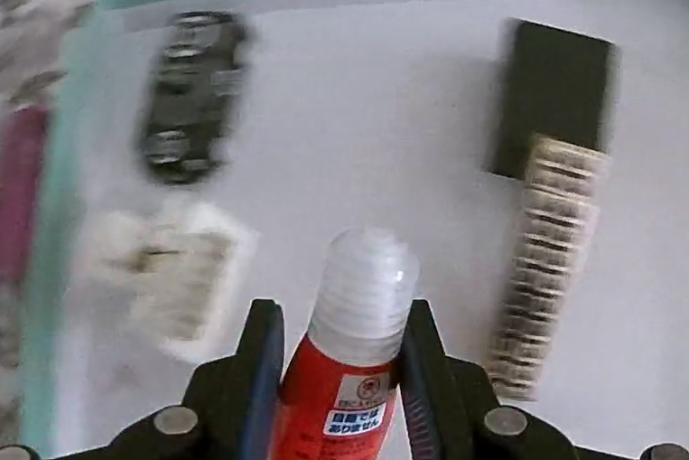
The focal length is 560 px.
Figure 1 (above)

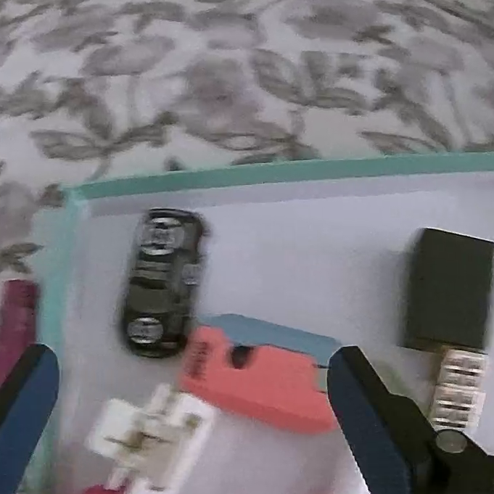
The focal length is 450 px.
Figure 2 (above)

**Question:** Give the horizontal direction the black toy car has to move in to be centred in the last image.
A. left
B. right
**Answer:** B.

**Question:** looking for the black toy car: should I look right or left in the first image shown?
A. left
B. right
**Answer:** A.

